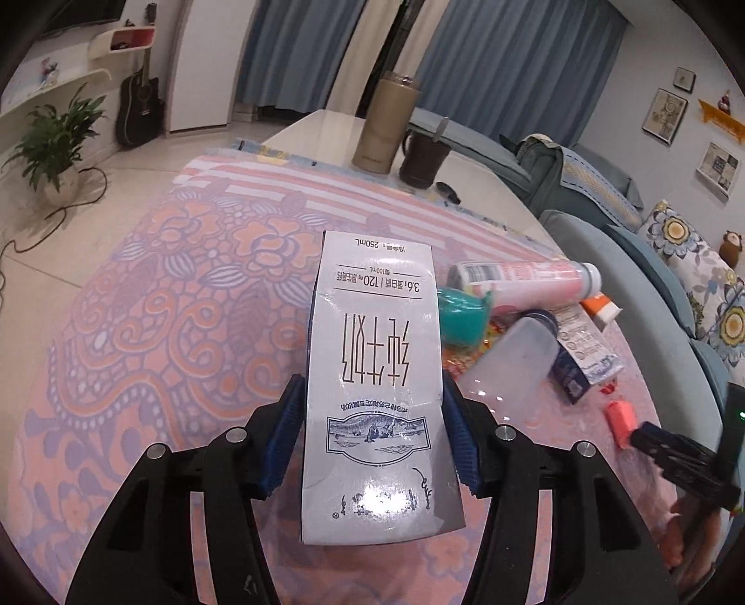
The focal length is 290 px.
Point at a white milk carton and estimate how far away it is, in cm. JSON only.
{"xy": [375, 373], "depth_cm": 11.0}
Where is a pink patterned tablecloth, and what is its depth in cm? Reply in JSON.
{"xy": [162, 326], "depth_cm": 15.2}
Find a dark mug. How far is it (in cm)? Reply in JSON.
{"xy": [424, 158], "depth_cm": 44.7}
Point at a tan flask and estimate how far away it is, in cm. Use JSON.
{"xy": [384, 126], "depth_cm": 39.5}
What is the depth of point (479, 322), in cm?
20.7
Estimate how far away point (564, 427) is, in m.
0.201
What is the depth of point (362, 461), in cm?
9.0
